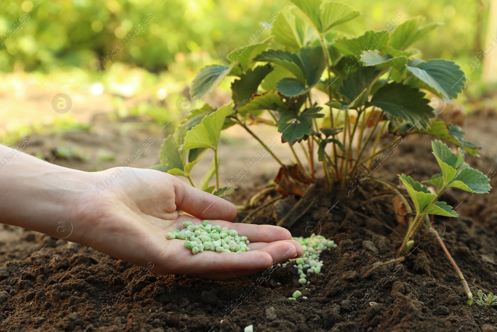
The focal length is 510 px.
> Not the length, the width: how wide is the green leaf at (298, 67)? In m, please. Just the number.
0.042
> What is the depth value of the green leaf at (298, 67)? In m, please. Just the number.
0.438
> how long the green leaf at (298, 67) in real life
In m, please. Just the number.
0.060
